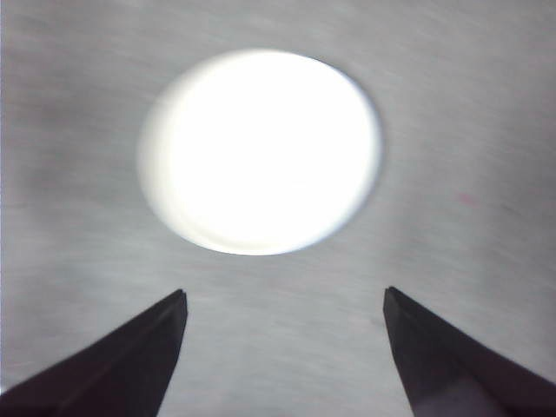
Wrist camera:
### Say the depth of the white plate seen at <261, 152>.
~38.5 centimeters

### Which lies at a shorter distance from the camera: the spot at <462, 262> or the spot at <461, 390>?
The spot at <461, 390>

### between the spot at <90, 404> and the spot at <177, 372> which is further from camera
The spot at <177, 372>

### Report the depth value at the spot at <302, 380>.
~32.8 centimeters

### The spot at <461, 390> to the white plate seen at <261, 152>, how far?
~32.5 centimeters

